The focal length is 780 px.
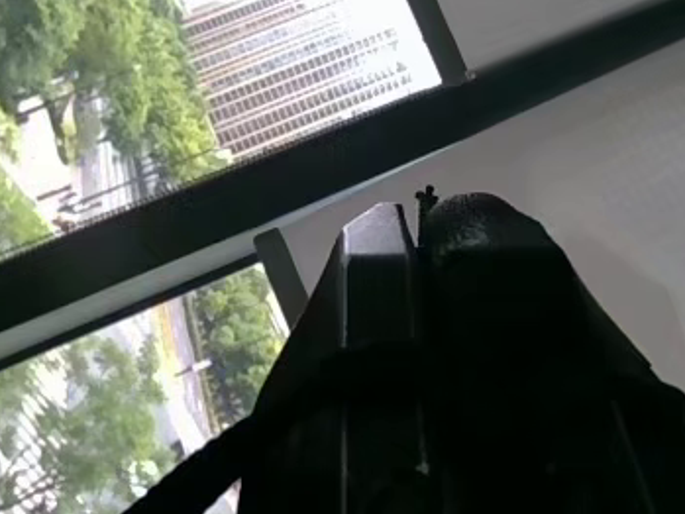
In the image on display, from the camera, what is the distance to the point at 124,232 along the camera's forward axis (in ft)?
2.309

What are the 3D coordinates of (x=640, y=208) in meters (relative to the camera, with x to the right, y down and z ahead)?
(0.270, -0.044, 0.706)

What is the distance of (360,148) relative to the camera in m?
0.702

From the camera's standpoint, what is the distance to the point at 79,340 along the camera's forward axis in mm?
848

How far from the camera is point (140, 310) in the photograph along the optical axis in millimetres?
823

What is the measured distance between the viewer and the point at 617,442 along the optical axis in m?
0.061

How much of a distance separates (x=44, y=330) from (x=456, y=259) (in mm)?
720

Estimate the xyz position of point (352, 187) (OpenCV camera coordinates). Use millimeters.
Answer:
(8, -63, 701)

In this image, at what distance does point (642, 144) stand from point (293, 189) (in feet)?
1.064

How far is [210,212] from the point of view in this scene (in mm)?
697

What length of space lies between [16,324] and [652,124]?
60.4 cm

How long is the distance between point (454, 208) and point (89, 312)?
0.727 m

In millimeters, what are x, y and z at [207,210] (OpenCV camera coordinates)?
(-122, -42, 696)

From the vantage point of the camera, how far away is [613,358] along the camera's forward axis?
0.215ft

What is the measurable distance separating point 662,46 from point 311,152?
0.346 meters

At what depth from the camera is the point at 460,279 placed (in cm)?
7.1

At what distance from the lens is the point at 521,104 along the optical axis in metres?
0.694

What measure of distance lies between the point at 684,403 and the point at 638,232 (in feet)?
2.238
